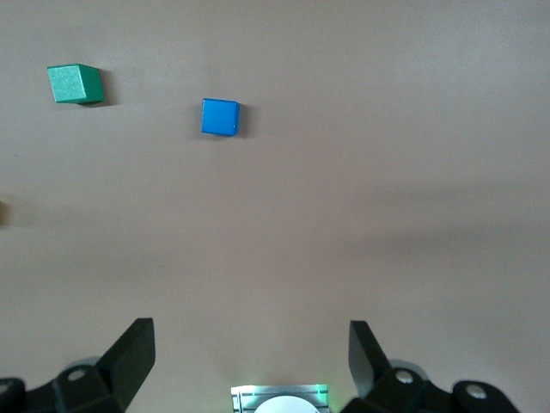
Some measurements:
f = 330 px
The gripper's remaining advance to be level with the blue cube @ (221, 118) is 34.4 centimeters.
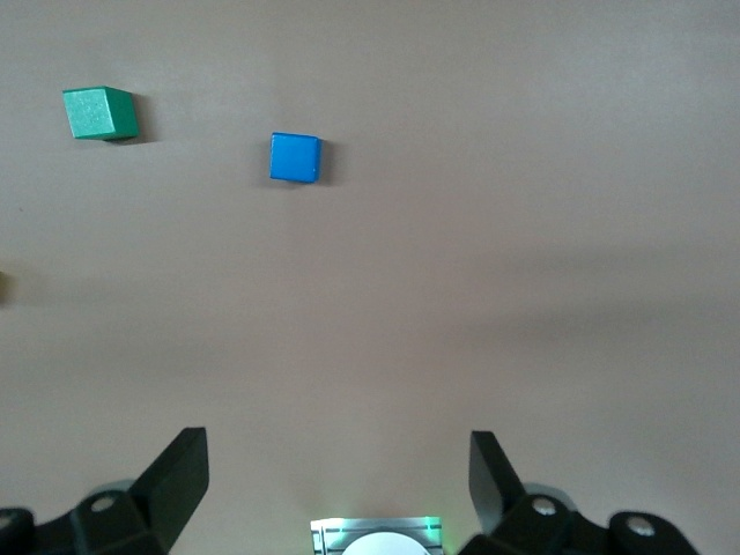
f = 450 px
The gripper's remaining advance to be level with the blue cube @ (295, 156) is 34.4 centimeters.
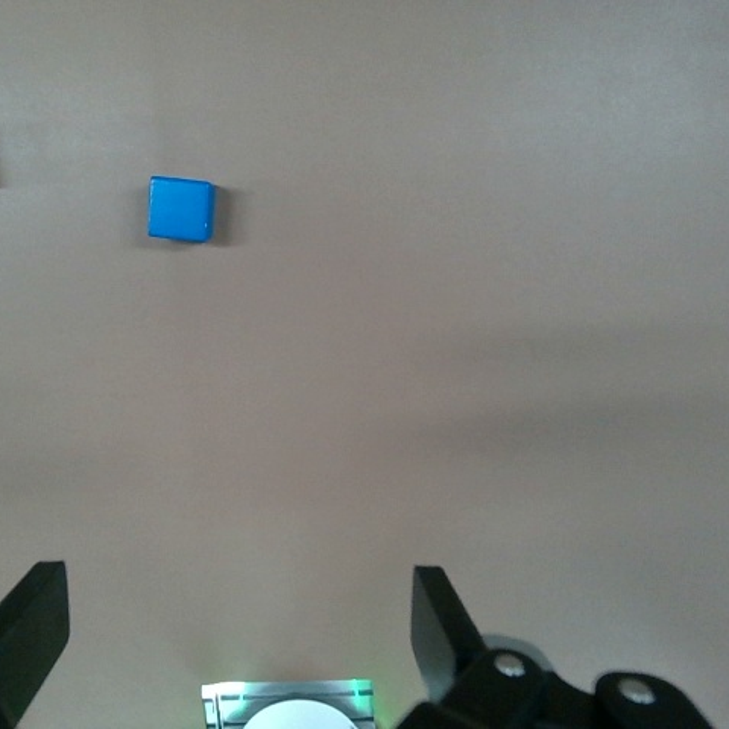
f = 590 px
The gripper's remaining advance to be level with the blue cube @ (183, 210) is 34.7 centimeters.
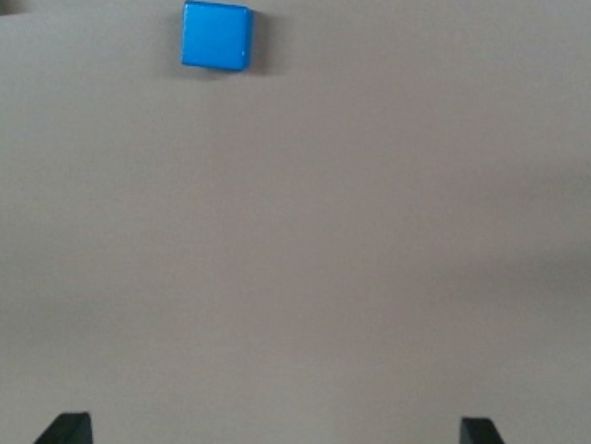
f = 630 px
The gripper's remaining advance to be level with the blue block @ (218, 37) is 34.5 centimeters.
